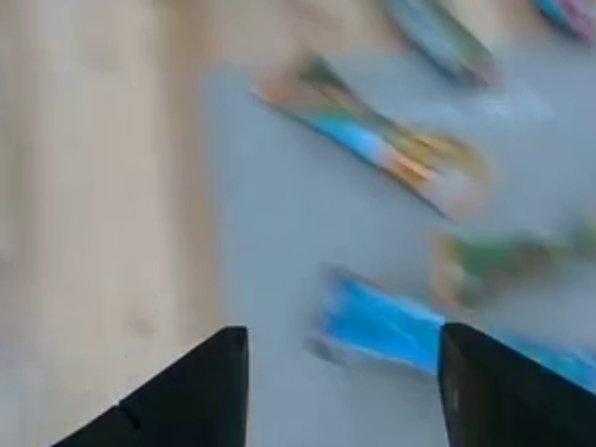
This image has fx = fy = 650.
(1) Estimate the real-world distance between the spot at column 6, row 396 and the spot at column 283, row 6. Round it.
Solution: approx. 29 cm
(2) From where this photo was taken, how far away is the spot at column 122, row 84? Round it.
Solution: approx. 40 cm
(3) From where this photo was taken, how far away is the spot at column 283, row 6? Round it.
Solution: approx. 43 cm
(4) Looking from the camera, how much further away is the spot at column 440, row 46 than the spot at column 547, row 360? Round it.
Solution: approx. 9 cm
(5) Has the spot at column 6, row 396 got more than 16 cm of space between it and the camera? Reply YES or NO.
Solution: YES
(6) How far does the spot at column 90, row 122 lie from the point of view of this shot? Round it.
Solution: approx. 38 cm
